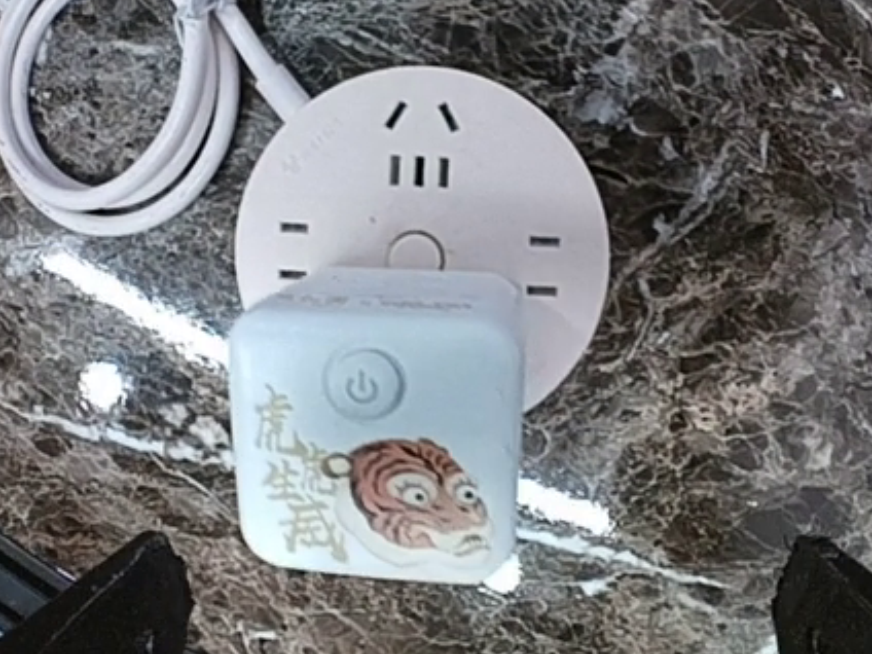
Does the white cube socket @ 375,381 lie closer than 100 mm to the tips of the claw? Return JSON.
=> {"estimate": true}
